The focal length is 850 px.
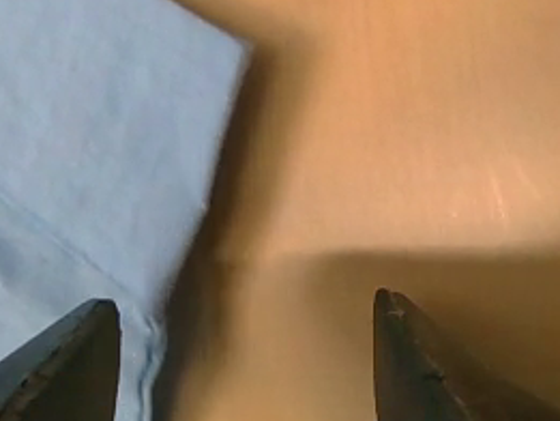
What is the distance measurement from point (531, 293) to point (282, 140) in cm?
5.8

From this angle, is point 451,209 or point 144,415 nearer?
point 451,209

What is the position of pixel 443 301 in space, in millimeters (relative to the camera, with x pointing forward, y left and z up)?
(154, -29, -17)

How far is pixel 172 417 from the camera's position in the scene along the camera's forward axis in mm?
196

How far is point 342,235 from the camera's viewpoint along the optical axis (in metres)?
0.167

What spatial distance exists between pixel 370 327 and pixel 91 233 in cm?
6.2

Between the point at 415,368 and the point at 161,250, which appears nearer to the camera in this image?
the point at 415,368

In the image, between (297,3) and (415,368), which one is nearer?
(415,368)

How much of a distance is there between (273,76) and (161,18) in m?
0.025

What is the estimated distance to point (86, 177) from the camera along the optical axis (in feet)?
0.597

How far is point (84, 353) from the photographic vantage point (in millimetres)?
117

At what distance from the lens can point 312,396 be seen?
173 mm

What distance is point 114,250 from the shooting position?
0.176 m

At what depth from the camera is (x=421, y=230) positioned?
0.513 ft

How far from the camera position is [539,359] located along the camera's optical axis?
0.144 m

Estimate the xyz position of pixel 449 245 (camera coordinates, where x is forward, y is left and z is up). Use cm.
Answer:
(15.3, -3.0, -0.6)

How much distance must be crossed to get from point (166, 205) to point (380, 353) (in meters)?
0.060

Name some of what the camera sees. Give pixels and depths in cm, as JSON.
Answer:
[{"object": "folded sleeve", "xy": [16, 95], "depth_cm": 19.2}]
